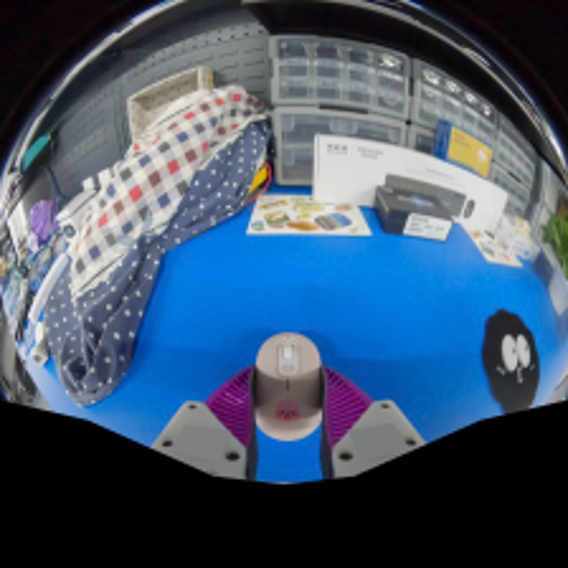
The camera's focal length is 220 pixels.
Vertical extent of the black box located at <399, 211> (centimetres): 5
